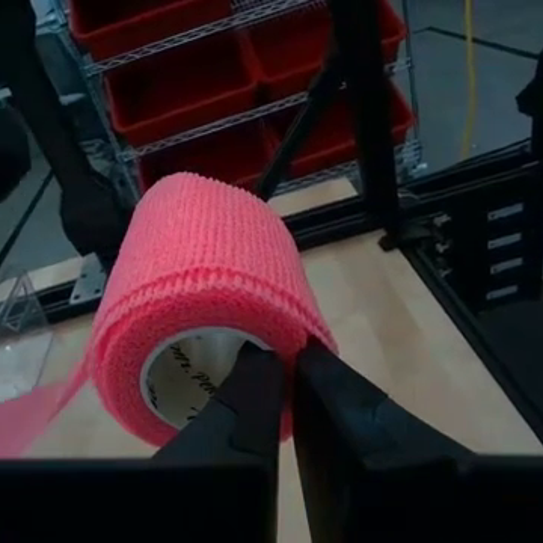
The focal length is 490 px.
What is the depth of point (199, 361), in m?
0.101
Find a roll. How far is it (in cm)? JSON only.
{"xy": [208, 288], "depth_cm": 9.4}
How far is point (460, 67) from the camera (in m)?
3.543
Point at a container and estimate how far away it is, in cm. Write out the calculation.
Location: (184, 88)
Edges: (112, 112), (247, 66)
Size in pixels = √((247 − 112)² + (112 − 66)²) = 143 px
True size ≈ 54.4 cm
Distance from the camera = focal length × true size ÷ size in pixels = 490 × 54.4 ÷ 143 = 186.4 cm
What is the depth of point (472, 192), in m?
0.626
